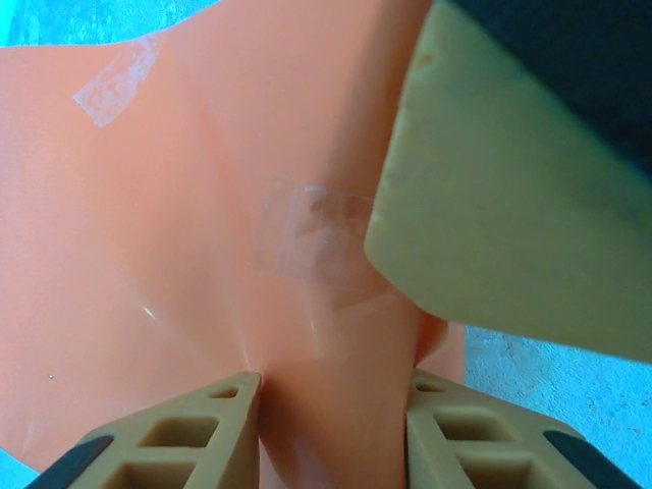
Which is further into the scene, the point at (427, 408) or the paper @ (183, 223)? -> paper @ (183, 223)
From the point at (75, 451), how far is the paper @ (183, 223)? Measure in mm. A rough figure will do. Number only. -> 60
In terms of distance from the camera, does the point at (307, 50) exceed the point at (110, 446)? Yes or no? -> yes
Between the point at (75, 451) and the point at (228, 63), which is further from where the shot was taken? -> point at (228, 63)
What's the distance to the point at (277, 177) from the camera position? Measure in mm. A rough figure will do. Number only. -> 90
